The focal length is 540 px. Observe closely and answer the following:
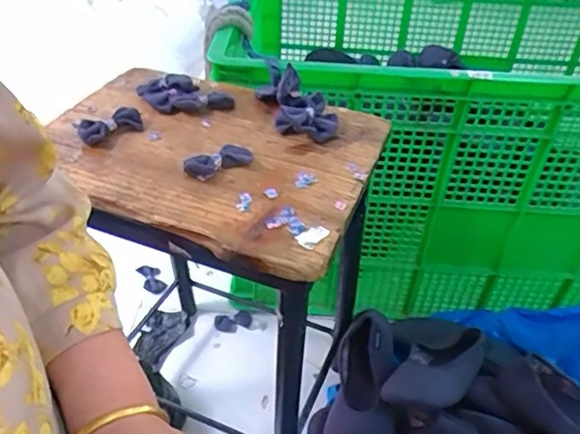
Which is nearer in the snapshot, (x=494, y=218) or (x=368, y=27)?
(x=494, y=218)

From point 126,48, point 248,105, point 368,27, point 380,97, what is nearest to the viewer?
point 248,105

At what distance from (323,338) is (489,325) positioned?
0.316 metres

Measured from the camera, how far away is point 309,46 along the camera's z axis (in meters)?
1.413

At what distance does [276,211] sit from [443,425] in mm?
445

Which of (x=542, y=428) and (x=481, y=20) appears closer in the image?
(x=542, y=428)

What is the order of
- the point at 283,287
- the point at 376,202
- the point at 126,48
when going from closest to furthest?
the point at 283,287 → the point at 376,202 → the point at 126,48

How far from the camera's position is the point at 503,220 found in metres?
0.931

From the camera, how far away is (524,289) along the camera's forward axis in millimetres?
1032

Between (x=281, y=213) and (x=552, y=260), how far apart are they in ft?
2.194

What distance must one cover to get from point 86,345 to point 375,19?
1.231 metres

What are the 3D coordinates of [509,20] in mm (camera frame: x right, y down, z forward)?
(567, -508, 1393)

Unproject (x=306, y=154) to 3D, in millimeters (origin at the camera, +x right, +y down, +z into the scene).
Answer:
(19, -71, 613)

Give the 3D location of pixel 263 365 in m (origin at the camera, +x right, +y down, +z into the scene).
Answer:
(-0.052, 0.287, 1.039)

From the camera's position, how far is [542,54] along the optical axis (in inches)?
56.94

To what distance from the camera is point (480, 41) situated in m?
1.451

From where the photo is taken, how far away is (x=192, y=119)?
2.173 feet

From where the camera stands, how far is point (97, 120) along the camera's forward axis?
0.633m

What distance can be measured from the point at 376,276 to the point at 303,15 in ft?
2.354

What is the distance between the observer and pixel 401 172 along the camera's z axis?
34.92 inches

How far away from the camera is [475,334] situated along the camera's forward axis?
2.826ft

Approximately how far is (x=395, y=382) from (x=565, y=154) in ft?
1.441

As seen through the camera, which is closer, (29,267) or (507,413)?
(29,267)
